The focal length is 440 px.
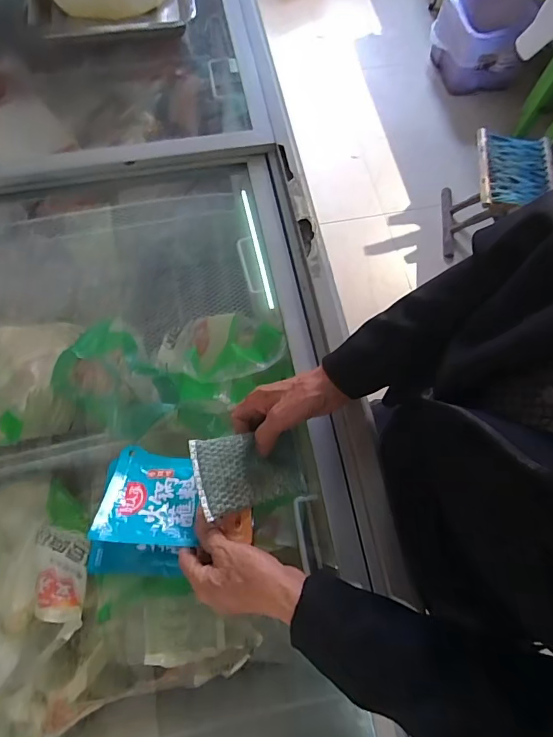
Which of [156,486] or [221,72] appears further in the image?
[221,72]

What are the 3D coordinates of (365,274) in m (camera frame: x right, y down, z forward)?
(0.345, -0.368, 1.674)

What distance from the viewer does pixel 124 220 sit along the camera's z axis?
0.818 meters

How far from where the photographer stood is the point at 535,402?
0.296 metres

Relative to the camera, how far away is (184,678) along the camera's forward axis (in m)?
0.566

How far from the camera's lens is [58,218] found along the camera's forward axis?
0.814m

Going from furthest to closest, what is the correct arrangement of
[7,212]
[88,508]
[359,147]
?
[359,147]
[7,212]
[88,508]

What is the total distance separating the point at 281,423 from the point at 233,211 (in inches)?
20.76

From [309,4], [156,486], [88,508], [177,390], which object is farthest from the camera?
[309,4]

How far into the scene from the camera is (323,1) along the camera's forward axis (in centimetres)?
224.2

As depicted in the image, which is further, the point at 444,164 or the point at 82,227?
the point at 444,164

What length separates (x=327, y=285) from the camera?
0.608 metres

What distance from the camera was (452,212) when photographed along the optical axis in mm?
1688

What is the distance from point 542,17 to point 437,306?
1.675 metres

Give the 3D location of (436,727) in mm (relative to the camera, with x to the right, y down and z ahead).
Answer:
(119, 267, 334)

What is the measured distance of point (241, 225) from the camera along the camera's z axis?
2.779 feet

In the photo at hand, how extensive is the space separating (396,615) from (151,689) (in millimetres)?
363

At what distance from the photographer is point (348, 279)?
65.94 inches

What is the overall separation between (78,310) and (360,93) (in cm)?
179.4

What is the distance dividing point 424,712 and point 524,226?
1.289 feet

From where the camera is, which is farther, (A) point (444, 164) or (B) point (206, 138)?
(A) point (444, 164)

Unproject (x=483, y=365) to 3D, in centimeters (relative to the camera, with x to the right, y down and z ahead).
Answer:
(13.4, -0.3, 28.2)

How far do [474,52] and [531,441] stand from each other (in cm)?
212.3
